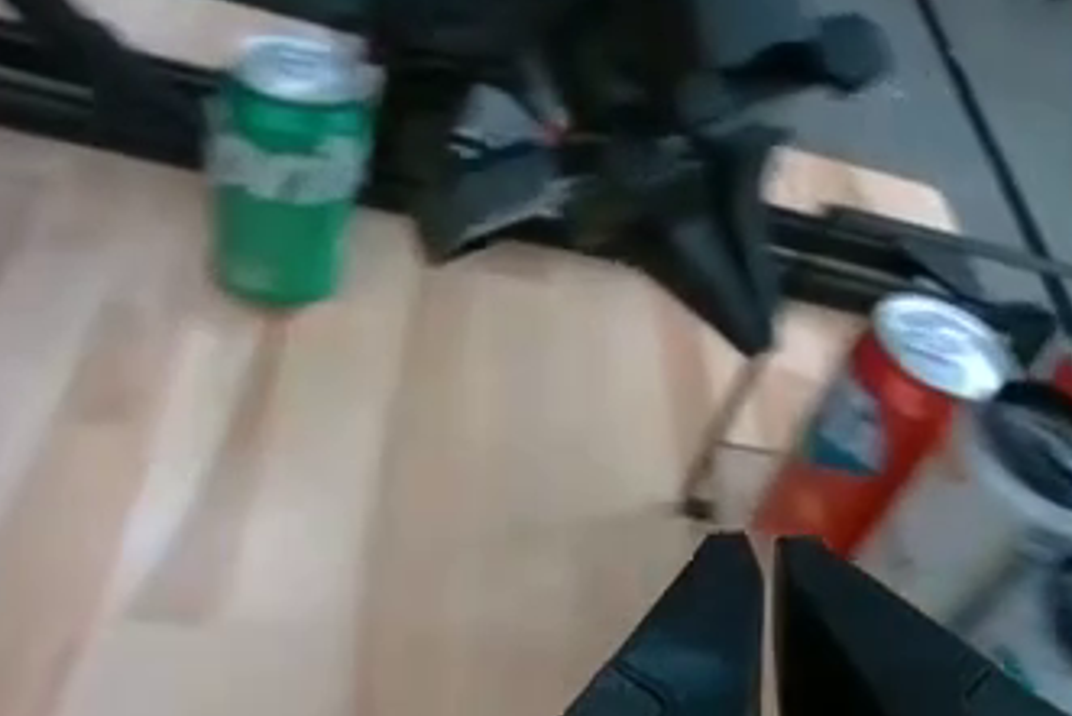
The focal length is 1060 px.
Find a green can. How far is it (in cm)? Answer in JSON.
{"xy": [293, 108], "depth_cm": 44.3}
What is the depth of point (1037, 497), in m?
0.300
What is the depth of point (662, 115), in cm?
35.0
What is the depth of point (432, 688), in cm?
41.3
